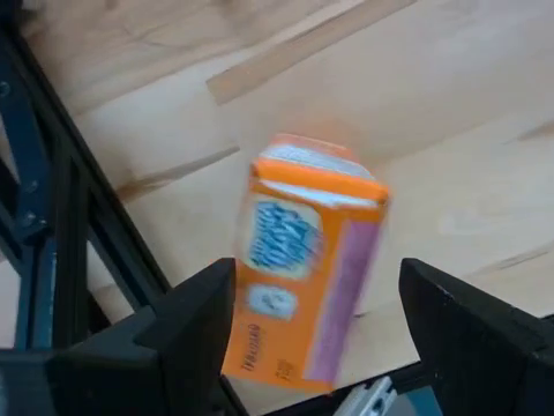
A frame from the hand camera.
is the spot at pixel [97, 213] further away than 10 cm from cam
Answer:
yes
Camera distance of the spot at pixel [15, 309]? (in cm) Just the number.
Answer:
28.2
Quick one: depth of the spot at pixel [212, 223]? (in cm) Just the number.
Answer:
25.2
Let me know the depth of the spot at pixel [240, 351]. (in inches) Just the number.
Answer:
5.1
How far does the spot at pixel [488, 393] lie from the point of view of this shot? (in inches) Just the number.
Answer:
2.6
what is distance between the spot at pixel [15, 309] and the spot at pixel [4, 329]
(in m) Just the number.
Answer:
0.023
